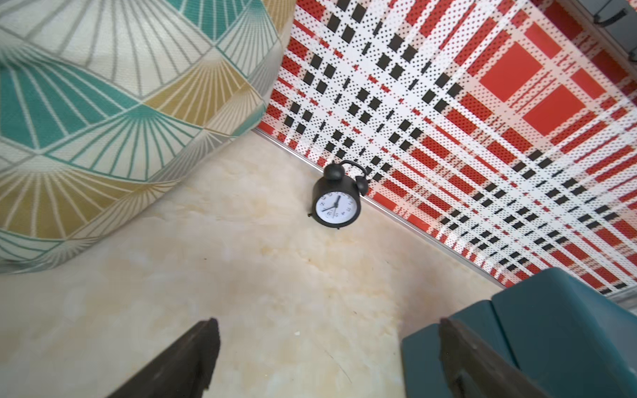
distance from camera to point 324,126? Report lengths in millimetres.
It's about 542 mm away.
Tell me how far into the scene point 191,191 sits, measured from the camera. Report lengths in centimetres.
Point 191,191 sits about 34.6 cm away.
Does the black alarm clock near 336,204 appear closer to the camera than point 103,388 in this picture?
nope
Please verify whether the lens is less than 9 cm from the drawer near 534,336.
nope
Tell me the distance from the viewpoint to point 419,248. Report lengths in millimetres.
Roughly 546 mm.
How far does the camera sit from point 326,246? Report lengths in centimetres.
40.9 cm.
